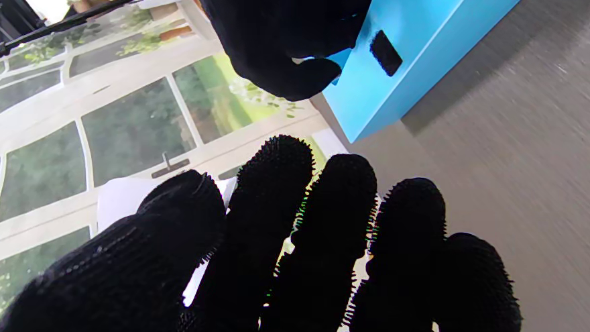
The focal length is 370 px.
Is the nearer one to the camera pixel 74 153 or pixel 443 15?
pixel 443 15

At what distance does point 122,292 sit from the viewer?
61 mm

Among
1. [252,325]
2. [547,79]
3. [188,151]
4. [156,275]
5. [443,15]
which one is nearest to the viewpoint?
[156,275]

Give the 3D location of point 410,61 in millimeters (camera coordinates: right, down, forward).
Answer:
(65, -60, 225)

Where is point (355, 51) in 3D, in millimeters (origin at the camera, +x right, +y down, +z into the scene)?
(42, -83, 281)

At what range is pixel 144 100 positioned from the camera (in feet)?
2.21

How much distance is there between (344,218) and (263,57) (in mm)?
136

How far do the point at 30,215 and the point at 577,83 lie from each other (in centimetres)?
65.7

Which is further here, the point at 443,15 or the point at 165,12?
the point at 165,12

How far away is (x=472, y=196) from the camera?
33.3 cm

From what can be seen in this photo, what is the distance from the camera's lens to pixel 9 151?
0.61 meters

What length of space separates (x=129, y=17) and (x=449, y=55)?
2.748 ft

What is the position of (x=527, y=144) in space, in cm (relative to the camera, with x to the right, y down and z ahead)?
(14.5, -1.3, 25.1)

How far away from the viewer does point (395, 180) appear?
1.559ft

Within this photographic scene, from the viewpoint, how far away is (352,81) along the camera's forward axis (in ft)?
1.01

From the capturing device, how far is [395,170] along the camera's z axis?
18.13 inches

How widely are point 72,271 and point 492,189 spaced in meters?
0.31

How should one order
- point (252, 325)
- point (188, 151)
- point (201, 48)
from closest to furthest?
point (252, 325), point (188, 151), point (201, 48)

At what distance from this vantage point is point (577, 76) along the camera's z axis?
0.20 meters

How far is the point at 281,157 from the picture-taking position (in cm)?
11.0

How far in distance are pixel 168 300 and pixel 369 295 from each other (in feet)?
0.20

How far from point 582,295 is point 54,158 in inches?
27.76

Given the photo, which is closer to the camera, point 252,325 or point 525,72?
point 252,325
